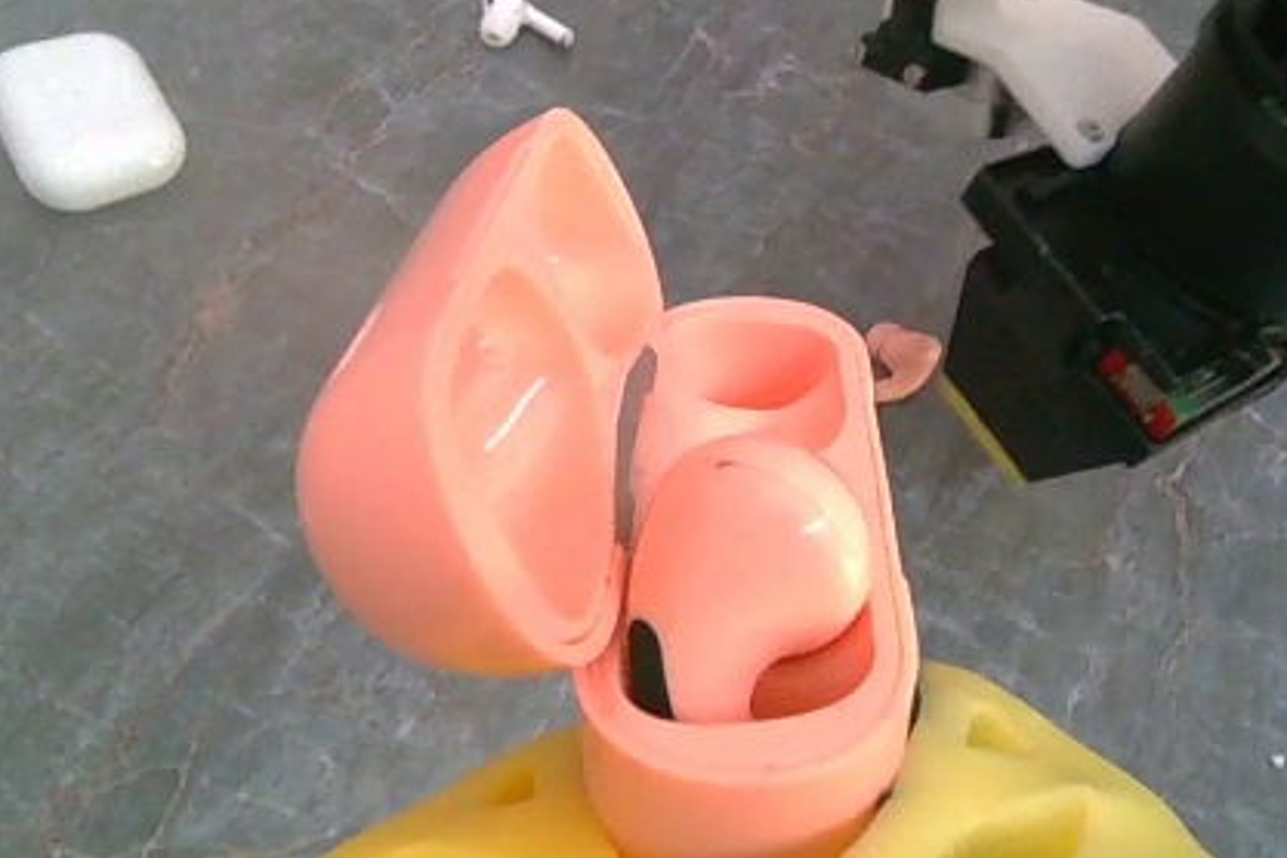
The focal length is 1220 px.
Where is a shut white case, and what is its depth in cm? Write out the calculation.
Pixel: (84, 118)
Edge pixels: (8, 156), (157, 81)
Size in pixels = √((157 − 8)² + (156 − 81)²) = 167 px
True size ≈ 4.5 cm
Depth = focal length × true size ÷ size in pixels = 1220 × 4.5 ÷ 167 = 32.9 cm
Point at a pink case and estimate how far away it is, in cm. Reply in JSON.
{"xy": [470, 433], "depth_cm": 7.7}
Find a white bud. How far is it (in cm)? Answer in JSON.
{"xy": [523, 16], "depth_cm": 41.7}
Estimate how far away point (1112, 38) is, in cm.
29.1
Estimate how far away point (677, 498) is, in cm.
8.3
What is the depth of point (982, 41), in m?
0.280
